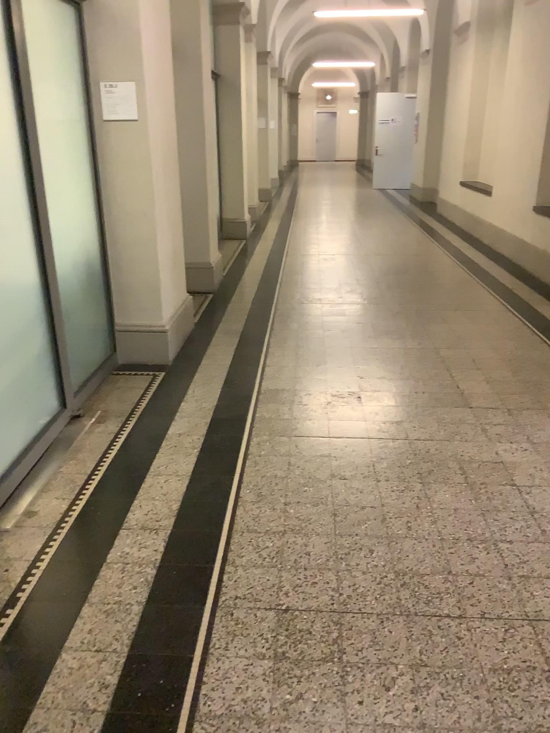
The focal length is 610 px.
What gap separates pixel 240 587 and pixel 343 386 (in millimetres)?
1815

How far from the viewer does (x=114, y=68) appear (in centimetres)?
355

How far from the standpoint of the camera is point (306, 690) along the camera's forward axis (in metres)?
1.70

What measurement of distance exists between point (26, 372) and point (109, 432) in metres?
0.56

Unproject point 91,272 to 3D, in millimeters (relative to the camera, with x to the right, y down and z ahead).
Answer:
(-1084, -515, 3625)

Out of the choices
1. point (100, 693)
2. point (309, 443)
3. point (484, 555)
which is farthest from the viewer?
point (309, 443)

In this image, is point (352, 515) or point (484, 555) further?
point (352, 515)

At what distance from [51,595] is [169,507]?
61 cm

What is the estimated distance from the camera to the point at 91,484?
2680mm

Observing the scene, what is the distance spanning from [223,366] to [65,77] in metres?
1.89

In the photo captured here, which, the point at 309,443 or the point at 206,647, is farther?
the point at 309,443

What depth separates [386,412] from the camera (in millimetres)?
3371

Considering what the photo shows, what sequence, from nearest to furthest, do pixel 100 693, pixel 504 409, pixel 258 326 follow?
pixel 100 693 → pixel 504 409 → pixel 258 326

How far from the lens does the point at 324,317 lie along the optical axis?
16.3 ft

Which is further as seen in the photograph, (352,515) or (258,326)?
(258,326)

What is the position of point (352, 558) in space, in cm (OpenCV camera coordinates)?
(29, 73, 222)

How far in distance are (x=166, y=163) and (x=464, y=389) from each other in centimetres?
232

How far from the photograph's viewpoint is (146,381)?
381 cm

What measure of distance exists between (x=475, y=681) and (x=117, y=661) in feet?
3.38

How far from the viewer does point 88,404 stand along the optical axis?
11.3 feet

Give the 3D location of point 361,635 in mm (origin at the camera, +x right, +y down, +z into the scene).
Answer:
(268, 853, 1874)

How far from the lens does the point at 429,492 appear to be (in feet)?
8.63

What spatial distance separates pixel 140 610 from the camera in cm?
198
